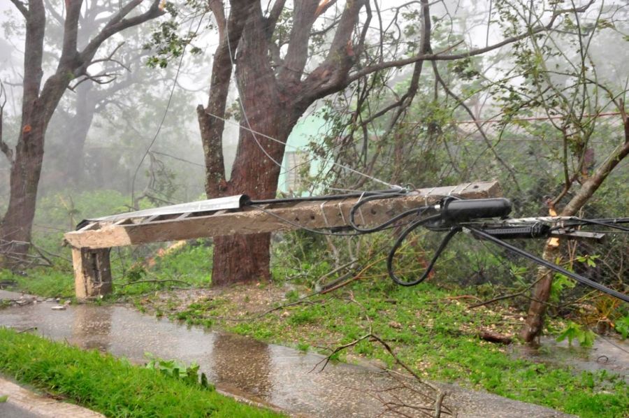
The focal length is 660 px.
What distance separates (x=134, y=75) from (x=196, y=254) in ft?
51.1

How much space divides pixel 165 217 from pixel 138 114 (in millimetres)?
22376

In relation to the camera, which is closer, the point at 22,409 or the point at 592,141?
the point at 22,409

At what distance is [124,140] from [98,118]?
247 cm

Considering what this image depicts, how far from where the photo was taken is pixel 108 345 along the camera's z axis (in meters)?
6.70

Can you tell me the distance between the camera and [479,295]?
345 inches

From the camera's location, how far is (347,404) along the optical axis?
4914 mm

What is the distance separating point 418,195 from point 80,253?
177 inches

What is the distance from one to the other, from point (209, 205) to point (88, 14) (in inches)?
885

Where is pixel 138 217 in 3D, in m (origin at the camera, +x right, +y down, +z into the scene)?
(-1.76, 0.08, 6.59)

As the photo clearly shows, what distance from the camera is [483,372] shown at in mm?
5793

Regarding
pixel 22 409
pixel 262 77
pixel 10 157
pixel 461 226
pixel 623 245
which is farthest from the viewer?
pixel 10 157

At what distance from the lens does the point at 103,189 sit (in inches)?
1052

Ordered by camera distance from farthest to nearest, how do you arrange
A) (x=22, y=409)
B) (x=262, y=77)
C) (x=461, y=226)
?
(x=262, y=77), (x=22, y=409), (x=461, y=226)

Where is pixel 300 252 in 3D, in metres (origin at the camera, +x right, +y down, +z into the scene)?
(-0.21, 0.68, 10.29)

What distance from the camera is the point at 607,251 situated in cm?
826

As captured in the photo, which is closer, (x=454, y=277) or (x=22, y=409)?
(x=22, y=409)

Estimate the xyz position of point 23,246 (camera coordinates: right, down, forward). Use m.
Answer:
(-5.94, 0.76, 13.45)

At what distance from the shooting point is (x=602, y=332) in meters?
7.67

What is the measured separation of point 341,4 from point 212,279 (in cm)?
503

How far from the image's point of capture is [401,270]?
29.4ft

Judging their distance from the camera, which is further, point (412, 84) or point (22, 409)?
point (412, 84)

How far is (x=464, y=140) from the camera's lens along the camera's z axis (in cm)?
910
